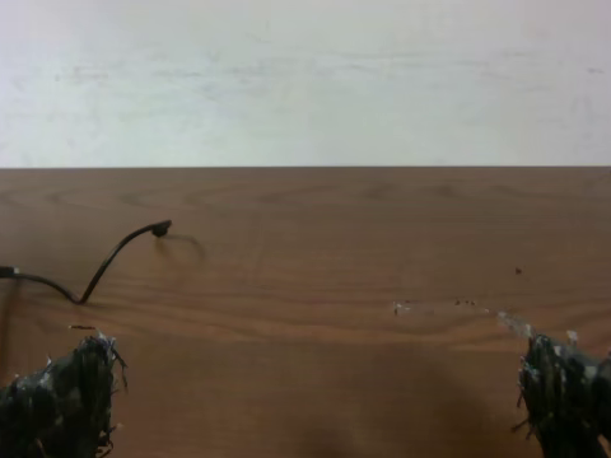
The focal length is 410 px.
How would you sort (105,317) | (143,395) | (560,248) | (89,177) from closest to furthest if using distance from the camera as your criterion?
(143,395)
(105,317)
(560,248)
(89,177)

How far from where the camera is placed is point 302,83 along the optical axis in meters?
0.538

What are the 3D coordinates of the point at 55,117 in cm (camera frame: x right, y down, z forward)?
(-37.3, -16.6, 61.3)

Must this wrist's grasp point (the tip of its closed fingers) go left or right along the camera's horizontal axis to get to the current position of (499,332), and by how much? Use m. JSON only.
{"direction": "right", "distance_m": 0.147}

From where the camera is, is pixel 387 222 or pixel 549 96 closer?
pixel 387 222

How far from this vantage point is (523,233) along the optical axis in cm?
42.3

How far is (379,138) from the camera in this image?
0.559 meters

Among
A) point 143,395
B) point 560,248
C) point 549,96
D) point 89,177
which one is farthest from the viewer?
point 89,177

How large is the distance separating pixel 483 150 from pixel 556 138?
0.091 meters

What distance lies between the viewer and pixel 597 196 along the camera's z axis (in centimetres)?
48.1

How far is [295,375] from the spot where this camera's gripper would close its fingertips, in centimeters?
20.7

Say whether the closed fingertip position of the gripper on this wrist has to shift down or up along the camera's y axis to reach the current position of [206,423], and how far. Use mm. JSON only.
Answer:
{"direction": "down", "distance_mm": 89}

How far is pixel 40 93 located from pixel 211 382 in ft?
1.768

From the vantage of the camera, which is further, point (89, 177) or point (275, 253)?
point (89, 177)

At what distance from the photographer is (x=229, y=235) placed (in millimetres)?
455

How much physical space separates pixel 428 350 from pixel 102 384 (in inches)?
10.05

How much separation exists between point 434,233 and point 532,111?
0.754ft

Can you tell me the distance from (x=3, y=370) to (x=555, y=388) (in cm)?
36.9

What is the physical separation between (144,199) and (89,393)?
1.617 feet

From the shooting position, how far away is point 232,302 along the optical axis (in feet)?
1.186

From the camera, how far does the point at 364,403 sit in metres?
0.268

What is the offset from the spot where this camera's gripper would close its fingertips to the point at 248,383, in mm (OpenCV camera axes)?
(-40, 73, 192)

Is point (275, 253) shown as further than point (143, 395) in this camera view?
Yes

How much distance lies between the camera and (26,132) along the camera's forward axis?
633 millimetres

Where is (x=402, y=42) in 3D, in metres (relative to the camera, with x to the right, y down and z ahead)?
(0.118, -0.226, 0.496)

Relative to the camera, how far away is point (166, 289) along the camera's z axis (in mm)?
381

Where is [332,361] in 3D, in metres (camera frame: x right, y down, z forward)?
(0.020, 0.096, 0.298)
